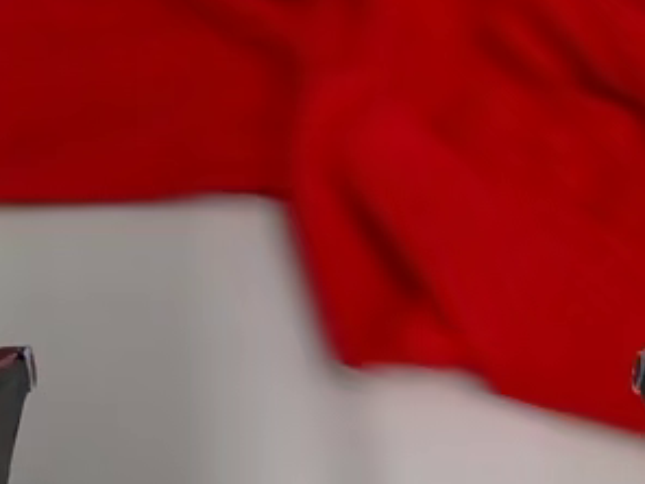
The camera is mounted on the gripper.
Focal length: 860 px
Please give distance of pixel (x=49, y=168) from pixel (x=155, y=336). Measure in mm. I'd say 66 mm.
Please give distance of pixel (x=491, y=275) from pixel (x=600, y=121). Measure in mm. I'd say 68 mm.
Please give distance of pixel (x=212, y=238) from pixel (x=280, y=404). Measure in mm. I'd say 53 mm.
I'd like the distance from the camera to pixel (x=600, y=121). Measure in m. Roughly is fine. It's about 0.26 m away.
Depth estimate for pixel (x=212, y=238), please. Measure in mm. 238 mm, roughly.
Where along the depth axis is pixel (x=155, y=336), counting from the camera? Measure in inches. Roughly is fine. Roughly 9 in.
